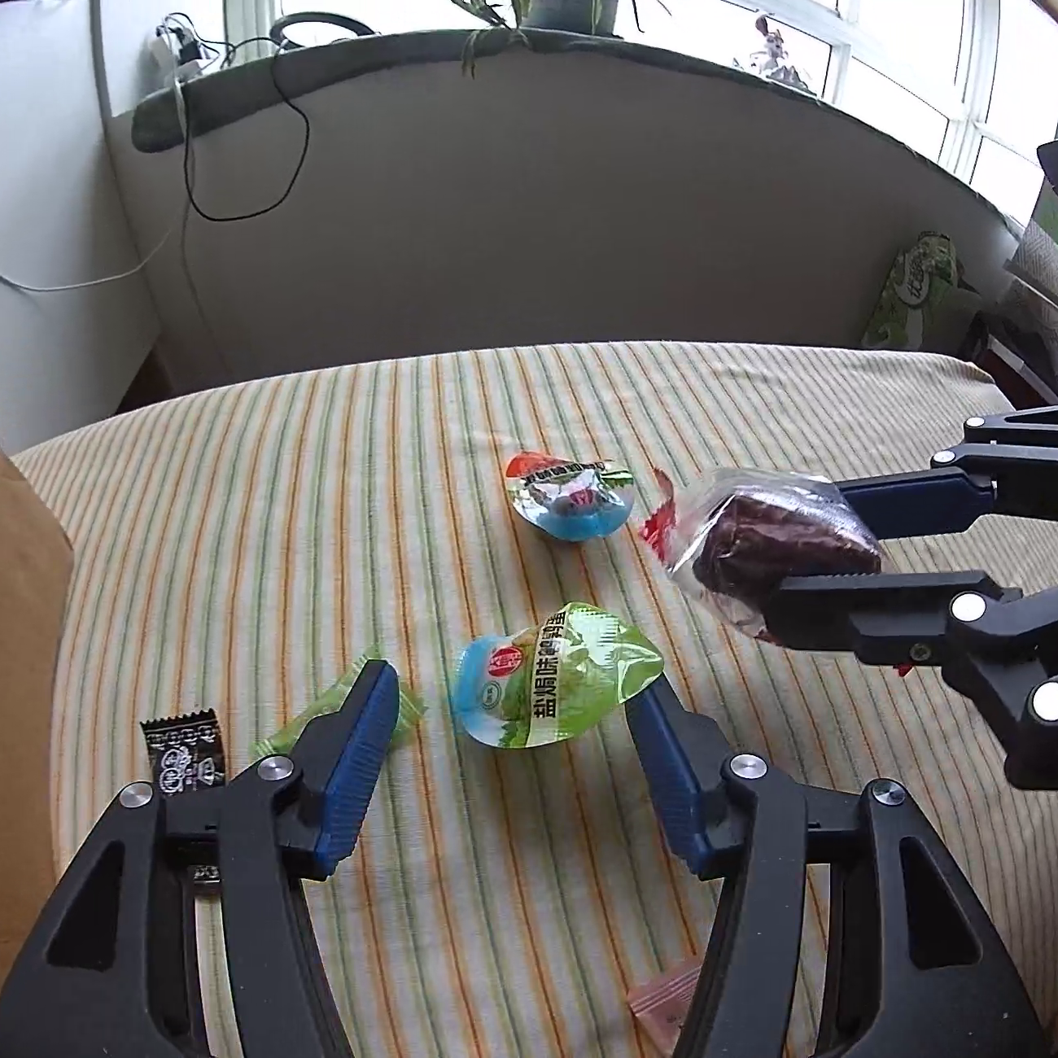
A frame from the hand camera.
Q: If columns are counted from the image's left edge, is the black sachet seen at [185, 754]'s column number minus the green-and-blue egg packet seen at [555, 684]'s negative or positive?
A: negative
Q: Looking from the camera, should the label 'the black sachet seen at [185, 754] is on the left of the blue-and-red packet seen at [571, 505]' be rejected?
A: no
